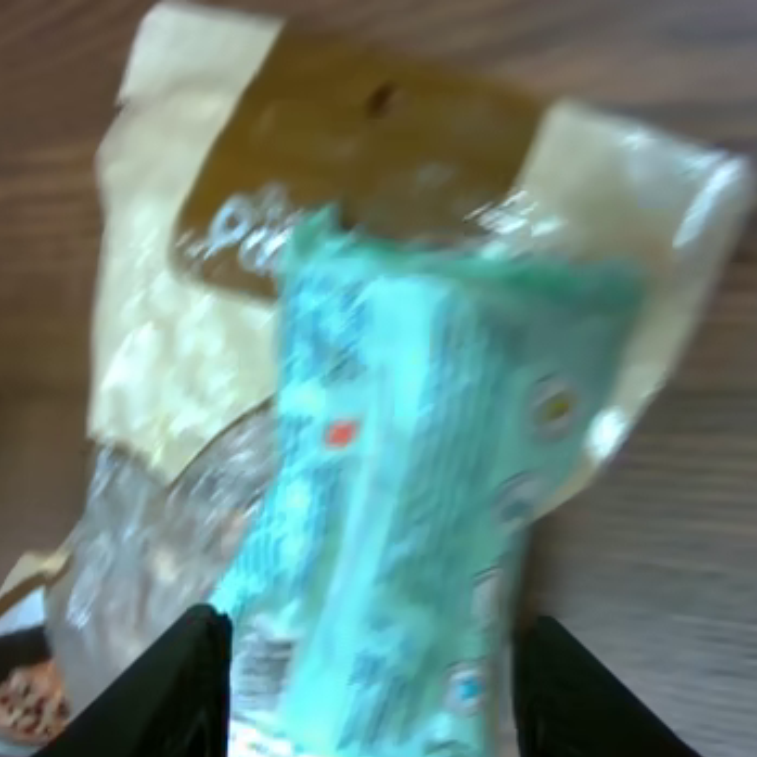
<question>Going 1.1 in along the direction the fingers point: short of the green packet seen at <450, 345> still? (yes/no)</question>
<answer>Yes.</answer>
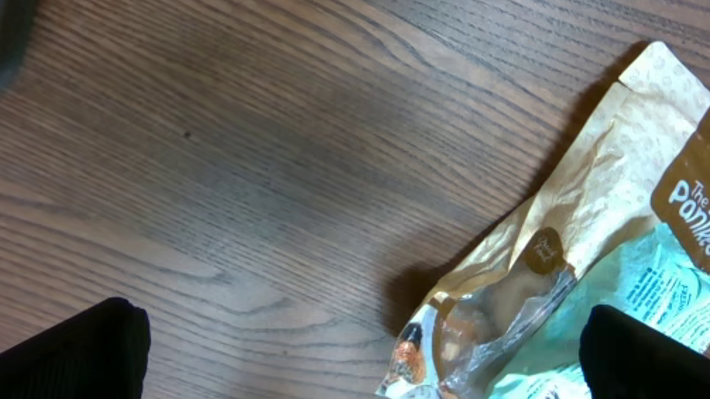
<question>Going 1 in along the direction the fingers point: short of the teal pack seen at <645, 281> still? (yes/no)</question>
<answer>Yes.</answer>
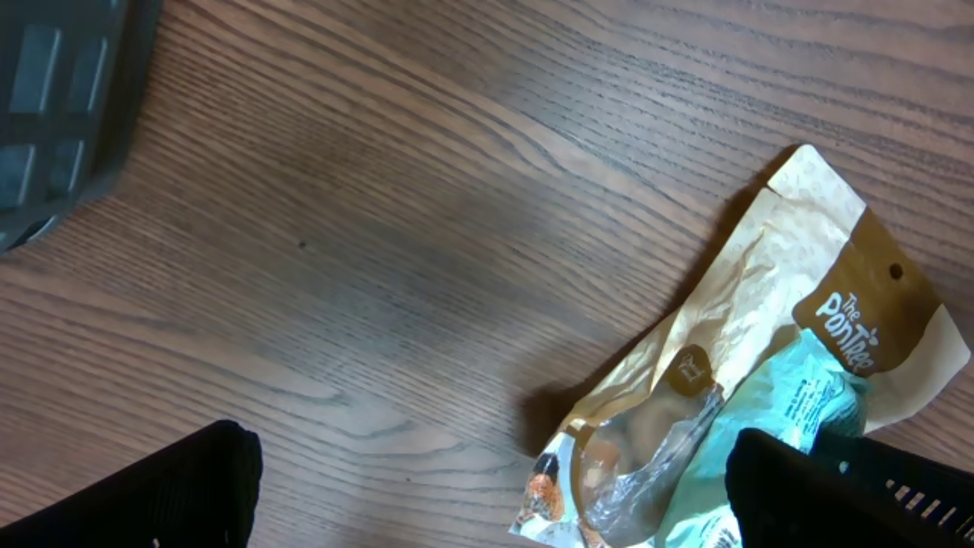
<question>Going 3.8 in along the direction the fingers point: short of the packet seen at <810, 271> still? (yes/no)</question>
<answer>Yes.</answer>
